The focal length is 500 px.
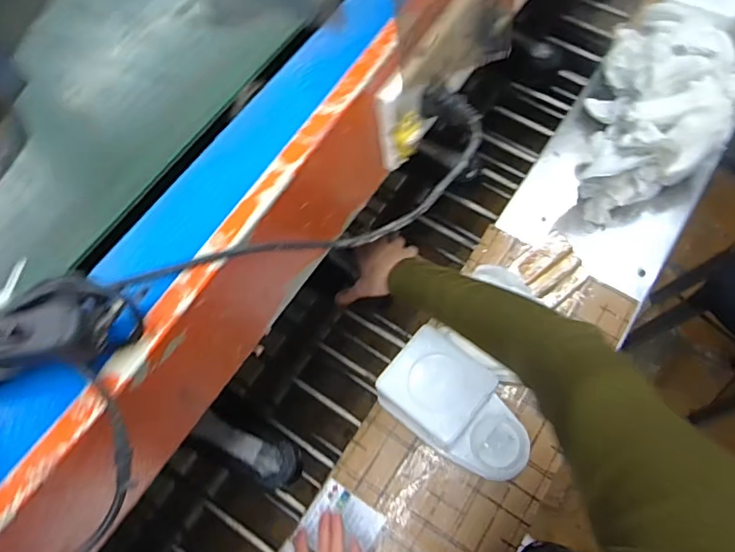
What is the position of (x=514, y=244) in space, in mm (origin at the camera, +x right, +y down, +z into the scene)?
(217, -46, 726)

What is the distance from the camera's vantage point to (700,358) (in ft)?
4.746

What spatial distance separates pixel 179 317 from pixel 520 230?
614 millimetres

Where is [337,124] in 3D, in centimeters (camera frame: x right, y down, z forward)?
(-1.4, -7.7, 26.3)

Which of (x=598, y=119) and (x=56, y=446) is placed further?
(x=598, y=119)

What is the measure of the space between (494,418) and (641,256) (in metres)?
0.347

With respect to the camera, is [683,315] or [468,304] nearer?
[468,304]

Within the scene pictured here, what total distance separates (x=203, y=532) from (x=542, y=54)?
1176mm

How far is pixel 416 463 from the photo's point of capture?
2.036 ft

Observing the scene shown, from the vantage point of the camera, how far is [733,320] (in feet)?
3.164

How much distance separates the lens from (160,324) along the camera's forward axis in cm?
22.3

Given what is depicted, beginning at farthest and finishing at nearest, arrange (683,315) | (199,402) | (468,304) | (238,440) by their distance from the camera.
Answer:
(683,315)
(238,440)
(468,304)
(199,402)

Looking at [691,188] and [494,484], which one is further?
[691,188]

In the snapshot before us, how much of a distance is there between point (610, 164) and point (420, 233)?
527 mm

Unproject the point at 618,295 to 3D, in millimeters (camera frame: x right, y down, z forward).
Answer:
(355, 28, 685)

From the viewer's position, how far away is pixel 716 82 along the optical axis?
0.681 m

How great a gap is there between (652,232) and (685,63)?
0.786 feet

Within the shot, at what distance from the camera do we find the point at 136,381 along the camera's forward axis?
8.77 inches

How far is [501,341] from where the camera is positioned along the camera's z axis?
17.17 inches

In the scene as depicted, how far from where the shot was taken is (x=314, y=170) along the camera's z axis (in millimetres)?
263

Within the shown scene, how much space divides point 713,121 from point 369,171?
601 mm

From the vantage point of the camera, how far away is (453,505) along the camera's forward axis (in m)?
0.596

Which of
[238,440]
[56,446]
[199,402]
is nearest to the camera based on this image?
[56,446]
